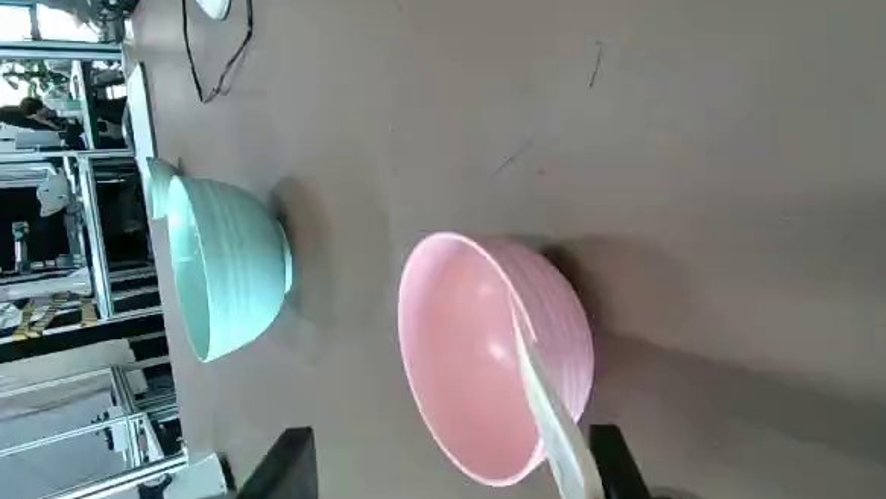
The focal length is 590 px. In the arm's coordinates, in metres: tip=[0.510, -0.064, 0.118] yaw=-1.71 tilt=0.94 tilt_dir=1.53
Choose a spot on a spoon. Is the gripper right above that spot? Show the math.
Spoon: pixel (555, 449)
Where the gripper would land: (564, 396)
Gap right in the picture ≈ 0.007 m
Gap up in the picture ≈ -0.011 m
Picture right, in the arm's axes = (cos(yaw), sin(yaw)) = (cos(-1.71), sin(-1.71)) = (-0.139, -0.990)
Picture up, in the arm's axes = (-sin(yaw), cos(yaw)) = (0.990, -0.139)
Move = gap right · picture right + gap up · picture up = 0.007 · (-0.139, -0.990) + (-0.011) · (0.990, -0.139) = (-0.012, -0.005) m
Goal = tip + move = (0.510, -0.064) + (-0.012, -0.005) = (0.498, -0.069) m
Distance to move = √((-0.012)² + (-0.005)²) = 0.013 m
Lined up (within 0.02 m)? 0.013 < 0.02, so yes
